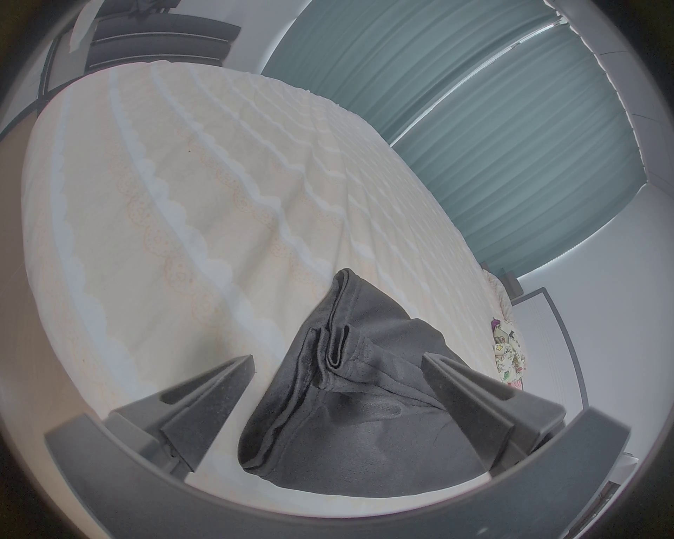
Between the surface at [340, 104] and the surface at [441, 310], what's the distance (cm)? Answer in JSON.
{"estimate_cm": 175.9}
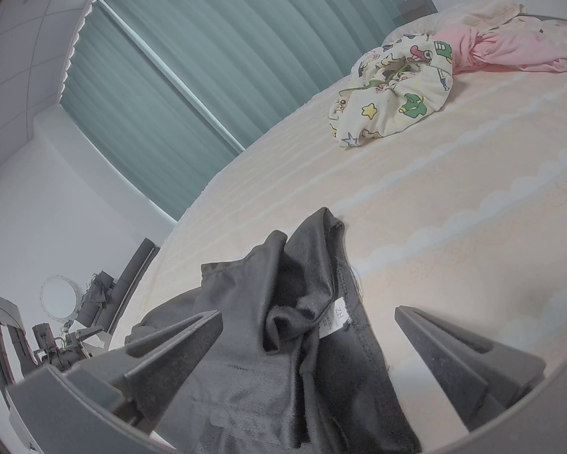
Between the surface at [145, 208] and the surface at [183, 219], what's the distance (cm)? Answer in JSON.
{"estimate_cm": 169.1}
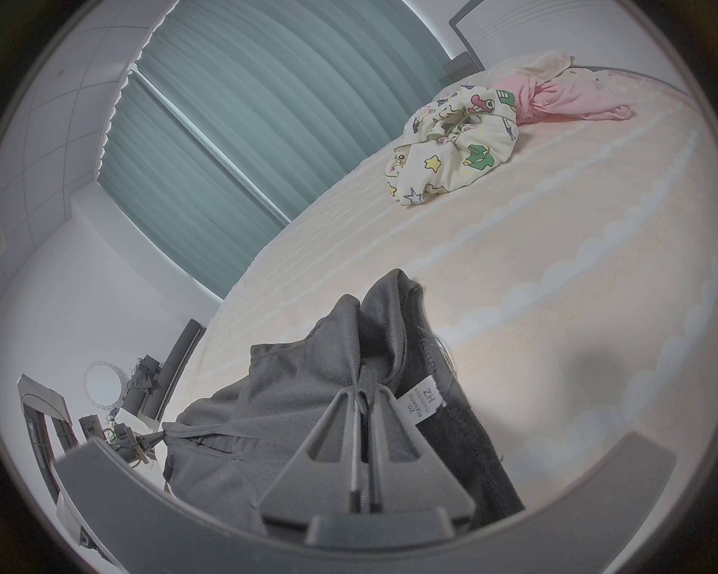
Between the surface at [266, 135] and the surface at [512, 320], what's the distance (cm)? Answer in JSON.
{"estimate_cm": 177.5}
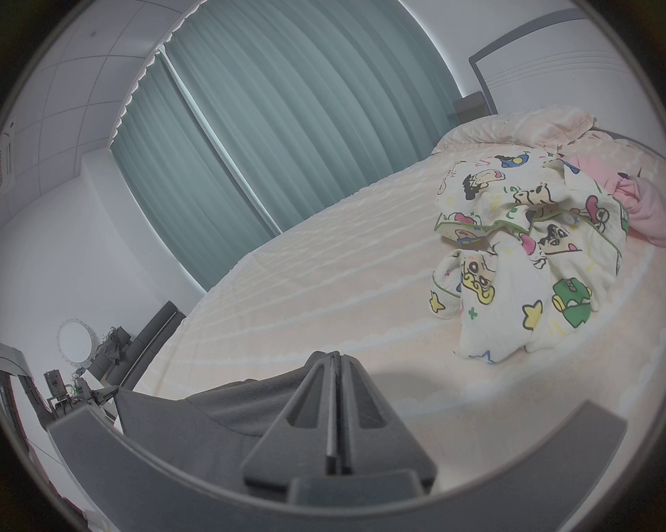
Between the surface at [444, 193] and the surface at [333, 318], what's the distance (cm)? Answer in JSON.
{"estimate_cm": 25.3}
